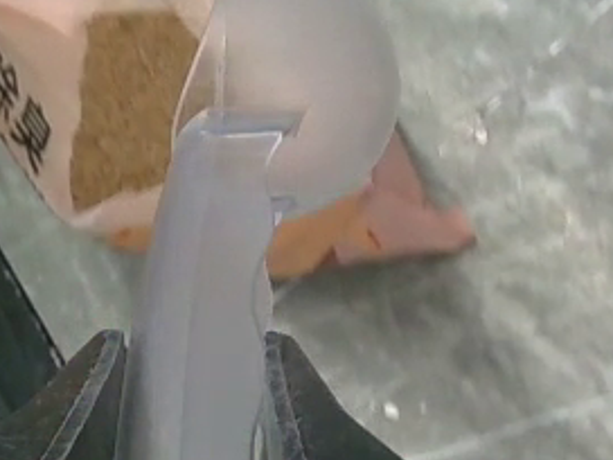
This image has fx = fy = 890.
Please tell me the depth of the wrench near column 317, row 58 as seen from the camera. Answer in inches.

not in this picture

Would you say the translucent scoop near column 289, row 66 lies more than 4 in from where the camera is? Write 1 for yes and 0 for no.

1

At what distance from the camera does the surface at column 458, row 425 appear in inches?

16.4 in

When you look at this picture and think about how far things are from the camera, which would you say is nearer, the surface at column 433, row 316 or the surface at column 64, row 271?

the surface at column 433, row 316

